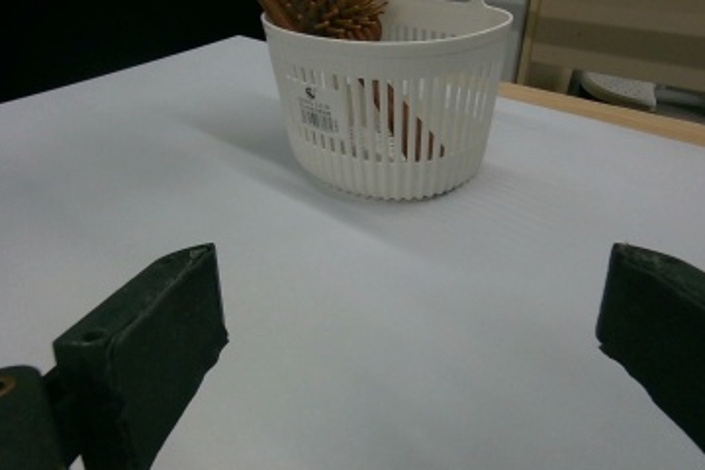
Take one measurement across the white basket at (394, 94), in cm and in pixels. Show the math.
Physical size ≈ 13.5 cm
Edge pixels: (281, 99), (494, 99)
Size in the image = 494 - 281 = 213 px
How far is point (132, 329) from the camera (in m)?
0.06
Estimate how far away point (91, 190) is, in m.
0.30
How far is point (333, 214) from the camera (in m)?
0.27
